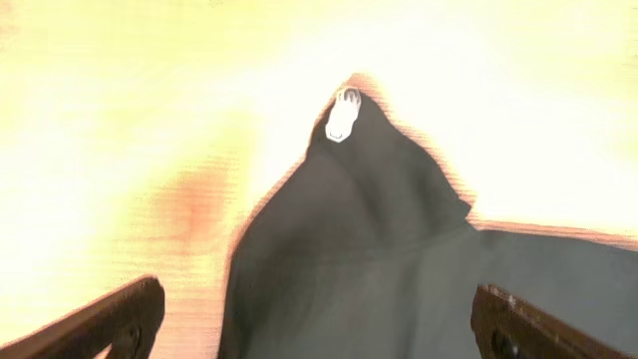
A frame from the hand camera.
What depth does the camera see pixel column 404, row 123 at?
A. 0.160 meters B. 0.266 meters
B
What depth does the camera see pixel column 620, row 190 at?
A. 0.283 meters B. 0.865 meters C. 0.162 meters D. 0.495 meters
A
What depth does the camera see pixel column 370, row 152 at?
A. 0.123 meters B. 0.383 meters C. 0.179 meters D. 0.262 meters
D
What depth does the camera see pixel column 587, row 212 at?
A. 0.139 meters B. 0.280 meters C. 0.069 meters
B
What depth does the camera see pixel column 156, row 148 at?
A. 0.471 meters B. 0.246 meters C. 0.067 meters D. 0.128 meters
B
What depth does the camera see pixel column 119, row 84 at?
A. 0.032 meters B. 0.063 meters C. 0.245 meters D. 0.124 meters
C
